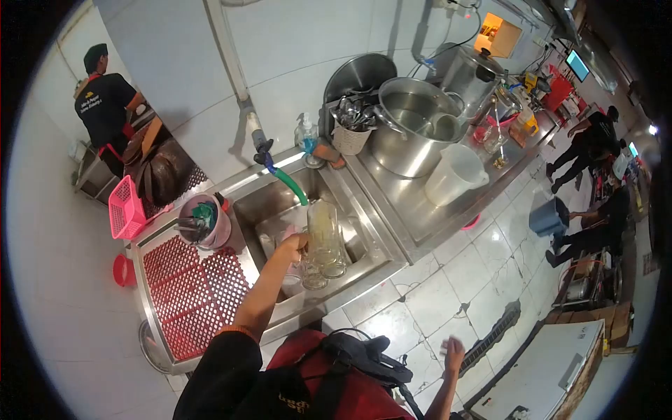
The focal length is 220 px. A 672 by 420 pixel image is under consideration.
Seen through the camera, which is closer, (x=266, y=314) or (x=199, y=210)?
(x=266, y=314)

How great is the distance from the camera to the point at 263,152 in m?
0.424

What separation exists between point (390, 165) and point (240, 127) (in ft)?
1.827

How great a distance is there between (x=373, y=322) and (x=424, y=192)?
1080 millimetres

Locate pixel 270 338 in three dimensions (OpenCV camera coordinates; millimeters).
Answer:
(-207, 387, 568)

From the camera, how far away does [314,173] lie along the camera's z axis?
821mm

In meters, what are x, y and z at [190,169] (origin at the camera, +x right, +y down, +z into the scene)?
(-0.632, -0.192, 0.761)

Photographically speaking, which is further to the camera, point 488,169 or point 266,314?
point 488,169

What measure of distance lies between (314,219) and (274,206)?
46.4 centimetres

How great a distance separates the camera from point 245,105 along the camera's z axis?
49.7 cm

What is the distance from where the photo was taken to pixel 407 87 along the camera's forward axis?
66.1cm

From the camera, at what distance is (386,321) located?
4.574 feet

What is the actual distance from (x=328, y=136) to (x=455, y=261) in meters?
1.417

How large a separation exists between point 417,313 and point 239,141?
1539mm

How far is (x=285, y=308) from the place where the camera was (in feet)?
2.005

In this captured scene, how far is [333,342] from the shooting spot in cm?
44.5

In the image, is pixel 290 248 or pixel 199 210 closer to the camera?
pixel 290 248

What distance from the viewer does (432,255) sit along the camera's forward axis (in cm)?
154.6

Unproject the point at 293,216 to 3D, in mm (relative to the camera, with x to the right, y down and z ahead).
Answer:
(-221, 11, 1074)

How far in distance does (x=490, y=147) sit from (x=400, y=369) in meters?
1.058

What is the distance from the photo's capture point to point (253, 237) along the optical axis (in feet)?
3.126

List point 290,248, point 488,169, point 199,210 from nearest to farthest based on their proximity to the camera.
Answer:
point 290,248, point 199,210, point 488,169

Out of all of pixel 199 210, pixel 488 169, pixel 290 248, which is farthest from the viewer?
pixel 488 169
